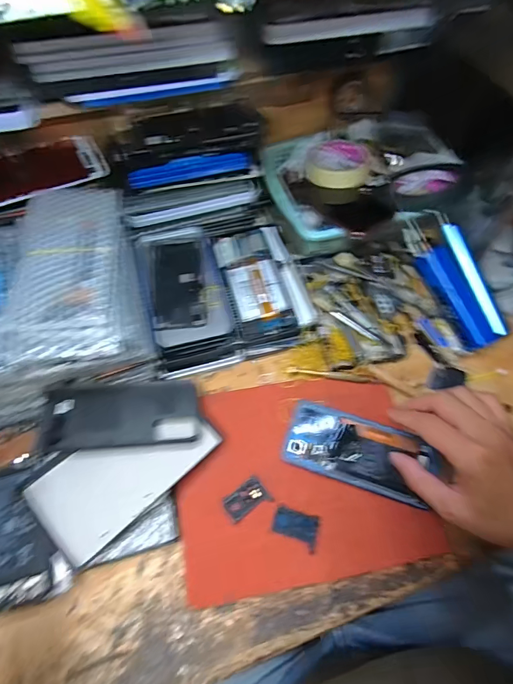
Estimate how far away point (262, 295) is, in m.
0.484
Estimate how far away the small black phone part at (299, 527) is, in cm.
37.7
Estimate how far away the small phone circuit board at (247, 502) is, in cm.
38.8
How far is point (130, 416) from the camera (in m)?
0.390
